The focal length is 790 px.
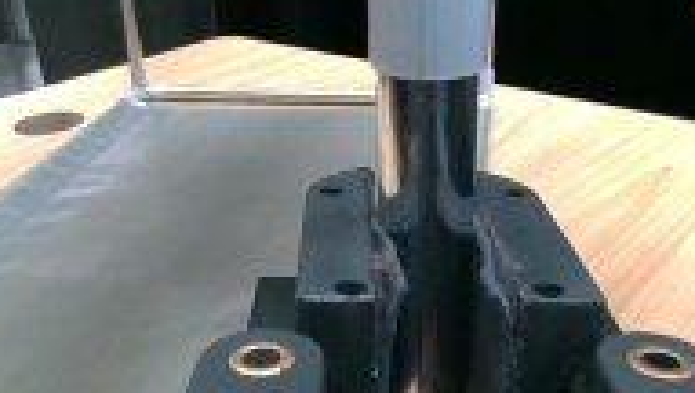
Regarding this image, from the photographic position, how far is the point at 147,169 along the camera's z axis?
0.488 metres

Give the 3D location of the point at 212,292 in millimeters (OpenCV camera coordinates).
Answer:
(-60, 43, 354)

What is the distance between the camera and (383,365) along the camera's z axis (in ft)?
0.269

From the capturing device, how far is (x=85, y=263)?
383 millimetres

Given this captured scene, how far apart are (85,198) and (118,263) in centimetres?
8.4

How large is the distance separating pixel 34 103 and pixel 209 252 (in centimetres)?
30.7

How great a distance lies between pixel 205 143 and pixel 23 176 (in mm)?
115

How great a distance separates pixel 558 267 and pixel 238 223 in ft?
1.119

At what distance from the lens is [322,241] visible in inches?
3.55

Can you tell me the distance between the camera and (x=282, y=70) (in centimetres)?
66.9

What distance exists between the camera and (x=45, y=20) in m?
1.966

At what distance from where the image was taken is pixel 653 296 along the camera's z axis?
1.116 ft

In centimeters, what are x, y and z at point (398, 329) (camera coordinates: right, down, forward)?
(0.6, 1.5, 9.0)

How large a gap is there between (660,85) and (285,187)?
859 mm

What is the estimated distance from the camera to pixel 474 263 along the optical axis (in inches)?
3.62

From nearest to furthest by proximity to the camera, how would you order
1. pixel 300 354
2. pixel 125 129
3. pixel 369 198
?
pixel 300 354 → pixel 369 198 → pixel 125 129

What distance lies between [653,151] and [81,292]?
33.9 cm

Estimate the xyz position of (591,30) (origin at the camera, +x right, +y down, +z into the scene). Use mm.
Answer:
(365, -248, 1187)

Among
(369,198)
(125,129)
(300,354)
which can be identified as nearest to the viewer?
(300,354)

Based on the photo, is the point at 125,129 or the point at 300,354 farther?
the point at 125,129

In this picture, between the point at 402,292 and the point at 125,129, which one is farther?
the point at 125,129

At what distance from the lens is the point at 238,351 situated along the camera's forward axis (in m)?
0.073
